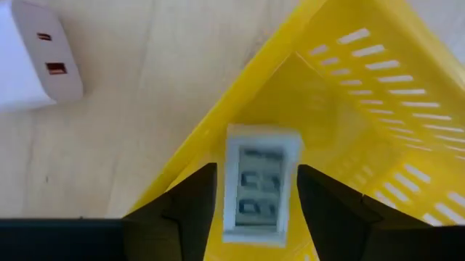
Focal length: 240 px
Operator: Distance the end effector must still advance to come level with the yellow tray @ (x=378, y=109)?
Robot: 0.9 centimeters
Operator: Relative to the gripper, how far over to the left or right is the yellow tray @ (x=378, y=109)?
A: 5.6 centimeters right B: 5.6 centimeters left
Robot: A
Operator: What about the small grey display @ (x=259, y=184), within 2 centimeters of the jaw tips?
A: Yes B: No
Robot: A
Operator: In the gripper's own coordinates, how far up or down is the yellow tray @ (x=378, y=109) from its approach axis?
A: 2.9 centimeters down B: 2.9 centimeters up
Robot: B
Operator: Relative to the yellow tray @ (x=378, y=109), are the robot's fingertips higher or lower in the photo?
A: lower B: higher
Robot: A
